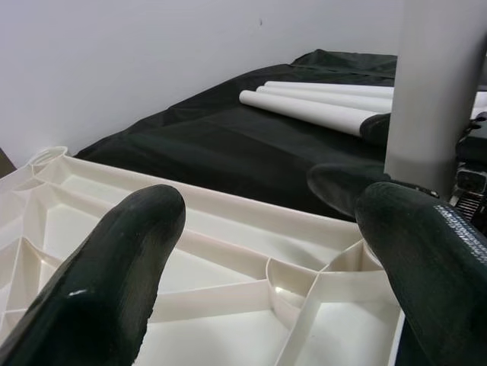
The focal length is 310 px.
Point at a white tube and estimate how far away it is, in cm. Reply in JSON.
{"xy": [345, 120], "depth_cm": 40.2}
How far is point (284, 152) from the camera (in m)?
0.389
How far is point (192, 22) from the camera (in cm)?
55.2
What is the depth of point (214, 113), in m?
0.531
